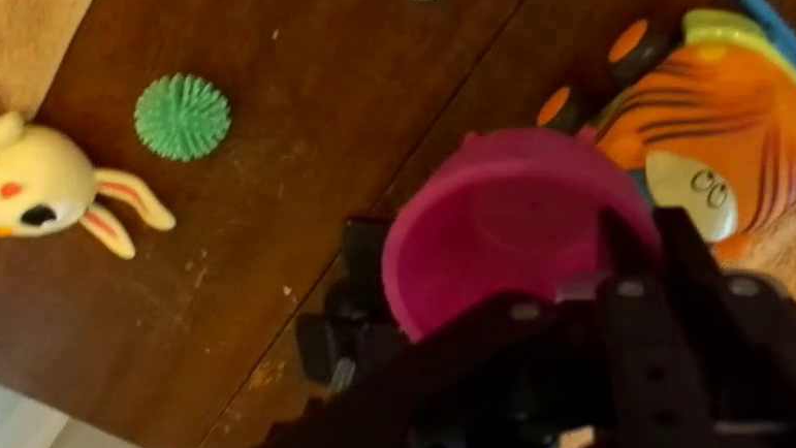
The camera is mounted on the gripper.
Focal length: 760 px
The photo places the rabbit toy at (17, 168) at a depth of 13.9 inches.
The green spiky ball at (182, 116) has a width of 1.5 inches.
